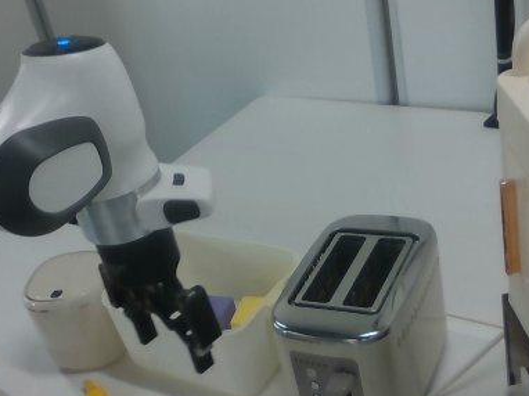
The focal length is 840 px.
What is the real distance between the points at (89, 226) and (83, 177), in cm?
9.1
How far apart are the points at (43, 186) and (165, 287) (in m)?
0.190
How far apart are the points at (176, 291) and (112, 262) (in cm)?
6.7
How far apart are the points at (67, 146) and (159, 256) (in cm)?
16.7
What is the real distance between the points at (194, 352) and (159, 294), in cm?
7.1
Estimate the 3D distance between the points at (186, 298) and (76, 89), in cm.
22.0
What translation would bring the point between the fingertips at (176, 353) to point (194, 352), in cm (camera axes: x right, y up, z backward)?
2.1, 0.8, 5.4
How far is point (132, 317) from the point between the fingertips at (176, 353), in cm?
6.1
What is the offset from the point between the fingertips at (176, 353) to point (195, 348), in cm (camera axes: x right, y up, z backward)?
2.3, 1.2, 5.7
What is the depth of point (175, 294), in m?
0.800
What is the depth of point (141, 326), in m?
0.900
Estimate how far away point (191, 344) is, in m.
0.817
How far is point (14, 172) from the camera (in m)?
0.638
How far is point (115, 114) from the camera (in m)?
0.701
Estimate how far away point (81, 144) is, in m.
0.665
